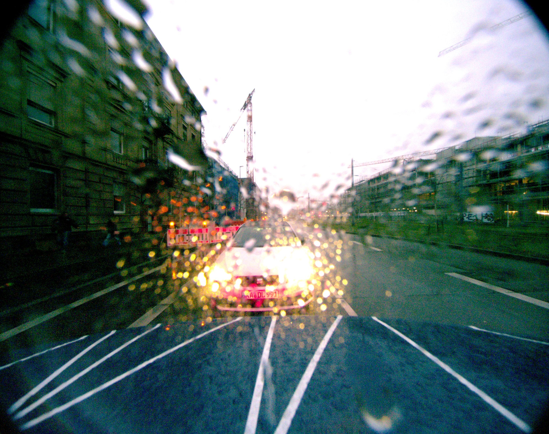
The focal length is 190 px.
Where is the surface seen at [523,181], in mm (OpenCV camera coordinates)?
(51911, -7810, 40295)

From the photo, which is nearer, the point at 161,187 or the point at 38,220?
the point at 38,220

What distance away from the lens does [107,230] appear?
9.34 m

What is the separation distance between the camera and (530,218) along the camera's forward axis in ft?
121

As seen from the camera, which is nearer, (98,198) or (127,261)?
(127,261)

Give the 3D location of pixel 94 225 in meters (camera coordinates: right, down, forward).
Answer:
(-9.28, 0.34, 9.87)

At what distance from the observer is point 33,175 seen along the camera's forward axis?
766 cm

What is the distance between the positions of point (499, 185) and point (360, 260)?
204 feet

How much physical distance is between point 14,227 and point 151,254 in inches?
173

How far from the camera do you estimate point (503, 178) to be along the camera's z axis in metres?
39.6

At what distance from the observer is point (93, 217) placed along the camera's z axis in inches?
389

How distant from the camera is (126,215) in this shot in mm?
12113

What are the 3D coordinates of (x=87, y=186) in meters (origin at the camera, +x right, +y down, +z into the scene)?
(-9.32, -1.62, 9.56)

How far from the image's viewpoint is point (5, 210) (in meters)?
6.72

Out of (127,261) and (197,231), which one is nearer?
(127,261)

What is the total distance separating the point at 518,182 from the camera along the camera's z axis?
37.0 metres

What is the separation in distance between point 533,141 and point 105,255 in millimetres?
66349

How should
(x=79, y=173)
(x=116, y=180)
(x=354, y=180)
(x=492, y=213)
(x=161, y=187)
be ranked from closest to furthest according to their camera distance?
(x=79, y=173) → (x=116, y=180) → (x=161, y=187) → (x=354, y=180) → (x=492, y=213)

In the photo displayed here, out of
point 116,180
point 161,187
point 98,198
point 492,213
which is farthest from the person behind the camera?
point 492,213

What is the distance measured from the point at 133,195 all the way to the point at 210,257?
6895mm

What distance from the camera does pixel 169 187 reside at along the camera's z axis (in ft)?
51.3

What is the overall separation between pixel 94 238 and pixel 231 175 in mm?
24959

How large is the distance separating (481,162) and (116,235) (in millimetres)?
66045
